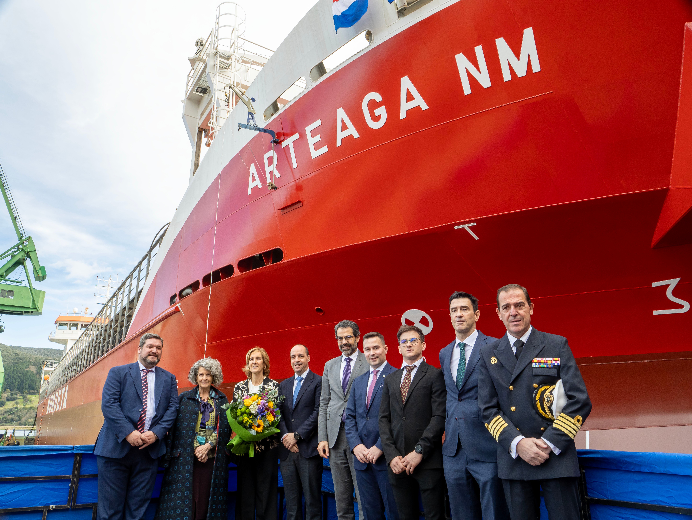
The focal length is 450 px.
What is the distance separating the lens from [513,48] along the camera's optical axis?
12.8 ft

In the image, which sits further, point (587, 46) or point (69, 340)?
point (69, 340)

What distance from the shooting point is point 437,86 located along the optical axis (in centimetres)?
426

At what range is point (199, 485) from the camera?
11.7ft

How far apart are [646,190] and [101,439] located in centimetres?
463

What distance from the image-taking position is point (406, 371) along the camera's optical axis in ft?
10.3

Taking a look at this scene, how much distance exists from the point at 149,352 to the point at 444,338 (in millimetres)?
2811

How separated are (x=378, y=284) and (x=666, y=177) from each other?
105 inches

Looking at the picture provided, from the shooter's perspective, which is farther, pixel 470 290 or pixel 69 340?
pixel 69 340

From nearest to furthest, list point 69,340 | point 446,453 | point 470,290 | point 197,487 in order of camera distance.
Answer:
point 446,453 → point 197,487 → point 470,290 → point 69,340

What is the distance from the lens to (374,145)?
4.66 meters

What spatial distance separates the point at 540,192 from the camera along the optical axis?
3.85 m

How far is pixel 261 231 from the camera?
5902 millimetres

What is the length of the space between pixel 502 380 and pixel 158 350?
9.16 feet

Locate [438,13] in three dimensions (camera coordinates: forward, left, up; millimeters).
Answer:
(4250, -874, 2336)

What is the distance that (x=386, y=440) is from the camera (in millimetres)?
3002

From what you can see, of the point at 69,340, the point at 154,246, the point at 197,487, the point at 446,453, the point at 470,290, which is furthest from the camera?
the point at 69,340

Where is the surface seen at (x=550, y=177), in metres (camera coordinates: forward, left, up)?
(3.82, -1.75, 0.70)

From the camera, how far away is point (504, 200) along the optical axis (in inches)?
157

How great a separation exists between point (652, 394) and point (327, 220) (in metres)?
3.49

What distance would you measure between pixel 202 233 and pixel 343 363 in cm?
468

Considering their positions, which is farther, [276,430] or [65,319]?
[65,319]

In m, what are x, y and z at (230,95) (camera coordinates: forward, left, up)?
(9.80, 2.53, 3.60)
